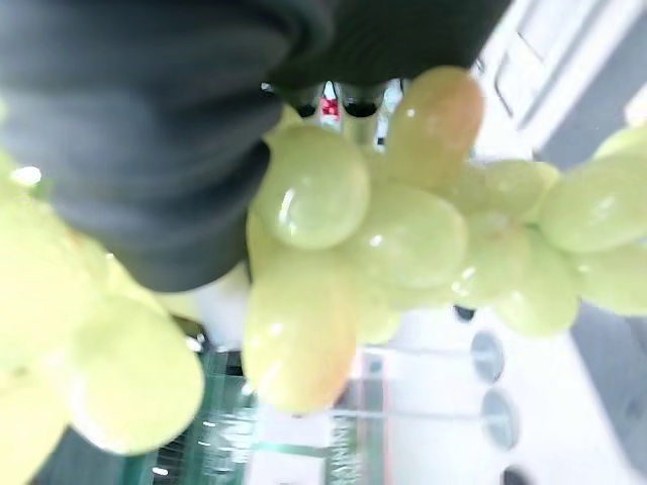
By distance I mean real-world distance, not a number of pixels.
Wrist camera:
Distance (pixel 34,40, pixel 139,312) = 49 mm.
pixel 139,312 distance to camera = 68 mm.
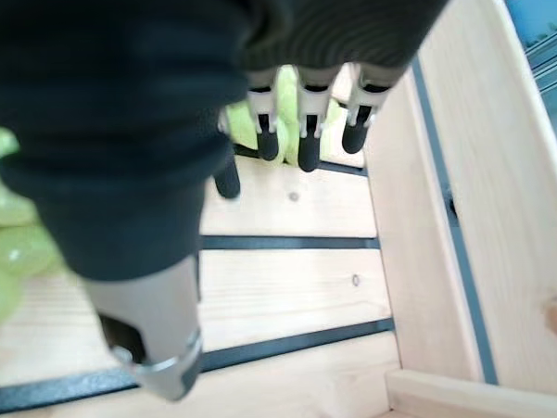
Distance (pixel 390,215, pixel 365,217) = 22 mm.
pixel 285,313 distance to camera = 206 mm.
